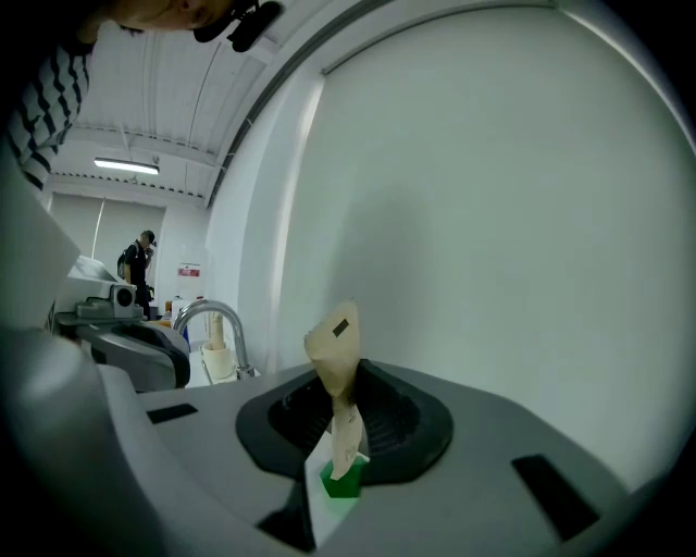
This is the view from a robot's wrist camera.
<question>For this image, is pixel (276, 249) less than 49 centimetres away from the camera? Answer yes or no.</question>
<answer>no</answer>
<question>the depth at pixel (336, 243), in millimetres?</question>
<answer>439 millimetres</answer>
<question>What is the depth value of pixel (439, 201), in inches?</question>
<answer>10.9 inches</answer>
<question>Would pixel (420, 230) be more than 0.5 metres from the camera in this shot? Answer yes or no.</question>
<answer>no</answer>
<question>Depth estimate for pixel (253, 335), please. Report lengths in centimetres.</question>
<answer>55.8 centimetres</answer>
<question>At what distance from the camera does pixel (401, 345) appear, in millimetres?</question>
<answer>301 millimetres</answer>
